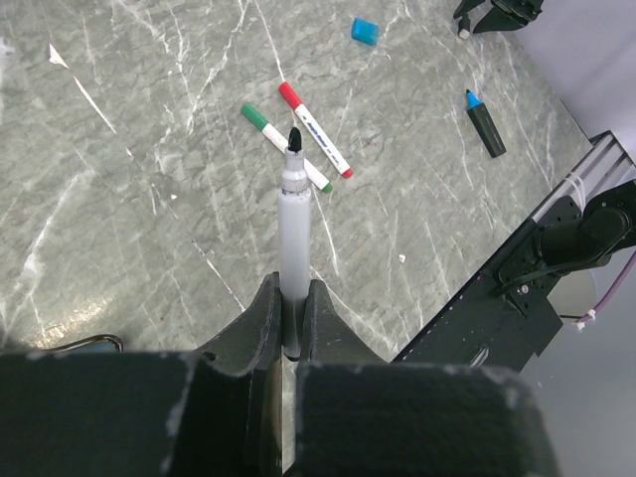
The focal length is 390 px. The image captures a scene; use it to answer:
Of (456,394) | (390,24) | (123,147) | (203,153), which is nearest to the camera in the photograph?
(456,394)

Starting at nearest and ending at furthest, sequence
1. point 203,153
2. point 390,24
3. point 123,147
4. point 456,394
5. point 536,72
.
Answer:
1. point 456,394
2. point 123,147
3. point 203,153
4. point 390,24
5. point 536,72

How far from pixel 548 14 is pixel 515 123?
0.678 ft

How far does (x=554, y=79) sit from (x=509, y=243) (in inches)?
13.76

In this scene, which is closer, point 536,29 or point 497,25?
point 497,25

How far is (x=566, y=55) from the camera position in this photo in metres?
0.618

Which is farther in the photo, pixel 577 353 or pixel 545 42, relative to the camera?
pixel 545 42

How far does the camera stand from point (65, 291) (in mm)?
305

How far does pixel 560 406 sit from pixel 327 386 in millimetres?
550

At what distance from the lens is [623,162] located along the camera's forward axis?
2.079 feet

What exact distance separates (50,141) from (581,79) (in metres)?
0.740

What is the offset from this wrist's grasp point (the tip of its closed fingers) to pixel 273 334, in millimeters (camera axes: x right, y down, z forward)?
(-4, 4, -57)

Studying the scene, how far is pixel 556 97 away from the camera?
0.610 m

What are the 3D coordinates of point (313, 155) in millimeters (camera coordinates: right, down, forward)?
(-3, -92, 419)

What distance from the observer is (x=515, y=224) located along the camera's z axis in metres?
0.508

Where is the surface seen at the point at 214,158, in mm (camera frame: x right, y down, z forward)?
(-99, -80, 376)

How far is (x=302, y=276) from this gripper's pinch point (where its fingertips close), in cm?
3.3

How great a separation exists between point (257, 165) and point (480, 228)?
0.936ft

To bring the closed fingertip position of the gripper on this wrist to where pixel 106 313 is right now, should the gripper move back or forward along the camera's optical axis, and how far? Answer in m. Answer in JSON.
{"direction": "forward", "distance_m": 0.163}

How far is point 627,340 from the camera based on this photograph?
1.746ft

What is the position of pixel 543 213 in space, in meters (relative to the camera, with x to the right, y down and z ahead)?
(0.311, -0.038, 0.531)

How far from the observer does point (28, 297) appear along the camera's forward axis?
0.295 meters

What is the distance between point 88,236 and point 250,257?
5.39 inches

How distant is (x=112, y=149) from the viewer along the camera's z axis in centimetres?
34.3

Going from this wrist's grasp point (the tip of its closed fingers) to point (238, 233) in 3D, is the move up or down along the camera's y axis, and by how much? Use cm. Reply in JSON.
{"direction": "up", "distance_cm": 2.5}

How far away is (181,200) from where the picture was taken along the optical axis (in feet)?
1.167

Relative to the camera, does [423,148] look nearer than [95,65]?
No
